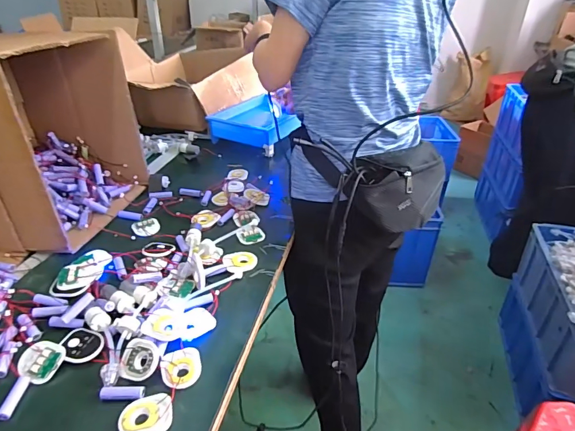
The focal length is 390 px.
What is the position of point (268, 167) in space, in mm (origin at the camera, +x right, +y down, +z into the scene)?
(-53, -131, 1077)

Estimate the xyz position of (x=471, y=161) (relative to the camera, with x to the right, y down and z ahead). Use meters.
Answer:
(1.180, -0.347, 2.516)

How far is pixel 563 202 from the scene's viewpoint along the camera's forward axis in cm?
126.0

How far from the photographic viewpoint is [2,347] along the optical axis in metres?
0.531

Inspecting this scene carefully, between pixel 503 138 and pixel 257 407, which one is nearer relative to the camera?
pixel 257 407

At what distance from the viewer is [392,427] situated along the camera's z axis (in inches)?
46.16

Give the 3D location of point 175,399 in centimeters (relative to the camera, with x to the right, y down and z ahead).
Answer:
(-13.4, 22.1, 47.1)

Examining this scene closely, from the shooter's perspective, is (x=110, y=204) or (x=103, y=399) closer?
(x=103, y=399)

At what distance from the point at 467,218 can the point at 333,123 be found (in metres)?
1.726

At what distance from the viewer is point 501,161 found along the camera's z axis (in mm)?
1900

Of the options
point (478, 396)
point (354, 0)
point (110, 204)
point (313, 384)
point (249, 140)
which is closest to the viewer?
point (354, 0)

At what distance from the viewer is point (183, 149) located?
1.089 meters

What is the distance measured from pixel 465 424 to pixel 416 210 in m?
0.821

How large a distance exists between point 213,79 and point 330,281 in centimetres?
74.1

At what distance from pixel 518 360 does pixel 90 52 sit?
57.47 inches

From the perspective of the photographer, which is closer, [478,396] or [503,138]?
[478,396]

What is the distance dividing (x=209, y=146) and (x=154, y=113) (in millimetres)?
204

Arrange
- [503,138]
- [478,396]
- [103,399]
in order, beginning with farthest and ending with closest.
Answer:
[503,138] > [478,396] > [103,399]

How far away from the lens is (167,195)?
34.77 inches

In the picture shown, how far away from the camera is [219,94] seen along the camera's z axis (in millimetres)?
1203

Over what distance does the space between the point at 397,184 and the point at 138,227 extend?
1.650ft

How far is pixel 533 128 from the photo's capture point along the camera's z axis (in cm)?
132.1

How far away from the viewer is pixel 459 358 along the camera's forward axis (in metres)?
1.382
